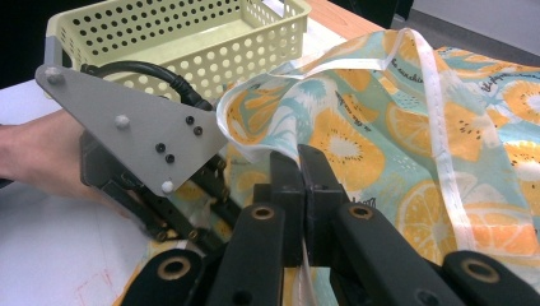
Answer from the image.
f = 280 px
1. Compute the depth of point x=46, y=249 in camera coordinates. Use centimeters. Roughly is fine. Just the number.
25
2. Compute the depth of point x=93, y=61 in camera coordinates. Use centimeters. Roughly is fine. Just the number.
43
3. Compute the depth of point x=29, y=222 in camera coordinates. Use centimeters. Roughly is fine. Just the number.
27
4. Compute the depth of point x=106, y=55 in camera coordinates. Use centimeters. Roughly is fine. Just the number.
43
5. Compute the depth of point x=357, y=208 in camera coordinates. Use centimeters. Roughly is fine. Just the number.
7
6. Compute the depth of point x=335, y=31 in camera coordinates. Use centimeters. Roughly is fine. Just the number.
48
